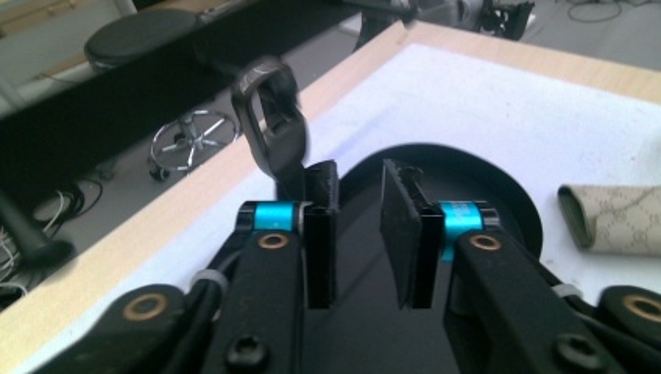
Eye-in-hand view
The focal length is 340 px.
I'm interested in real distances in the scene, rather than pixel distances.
The distance from pixel (92, 279) to pixel (533, 141) is 42.3 cm.
For pixel (92, 279) versus pixel (320, 53), closer to the camera is pixel (92, 279).
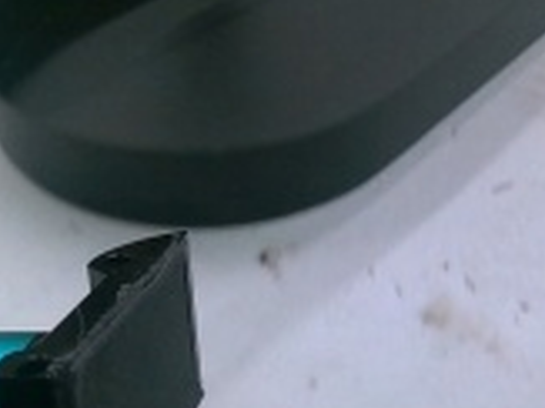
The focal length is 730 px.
The distance from pixel (35, 239) to pixel (509, 138) is 16.1 cm.
For pixel (31, 162) versus pixel (362, 15), closer to the camera is pixel (31, 162).
